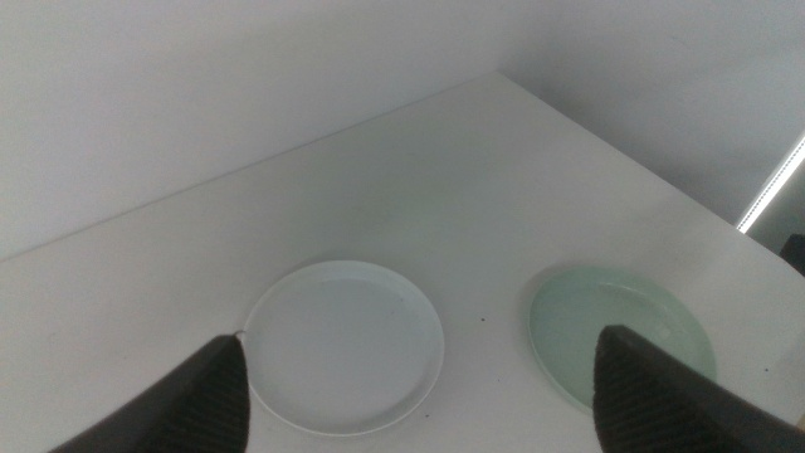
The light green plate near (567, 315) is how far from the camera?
Looks like 60.0 cm.
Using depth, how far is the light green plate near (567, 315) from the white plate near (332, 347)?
Around 24.7 cm.
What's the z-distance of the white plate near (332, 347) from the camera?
55.4 cm.
